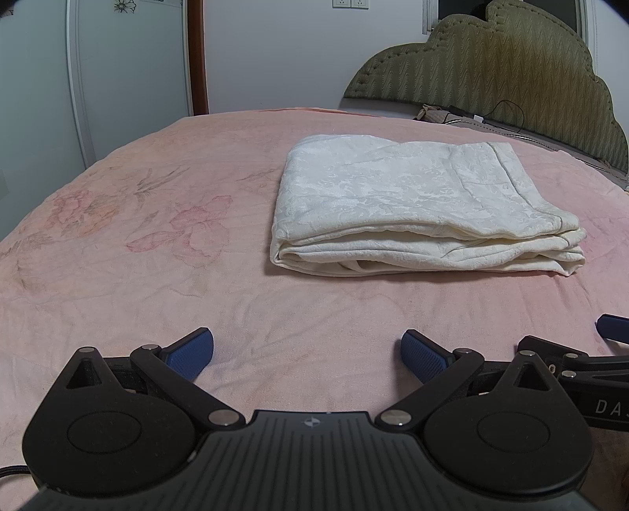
Determine whether the white wardrobe at [98, 79] is positioned at a distance of less than 200 millimeters from the camera. Write 1 for yes and 0 for no. Don't guess: give not visible if it isn't shown. Answer: 0
Checking: how far is the spot at pixel [325, 203] from my camera right now? (in mm) Answer: The spot at pixel [325, 203] sits about 181 millimeters away.
How far from the camera would you say the spot at pixel [195, 121] is? (in mm) Answer: I'd say 553 millimeters.
Where in the image can you see the pink bedspread? Don't guess: give not visible if it isn't shown. Answer: [157, 244]
Camera distance of the olive padded headboard at [491, 67]? (in mm)
Don't guess: give not visible if it isn't shown. Answer: The olive padded headboard at [491, 67] sits about 986 millimeters away.
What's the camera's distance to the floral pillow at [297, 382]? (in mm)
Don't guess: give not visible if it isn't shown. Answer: not visible
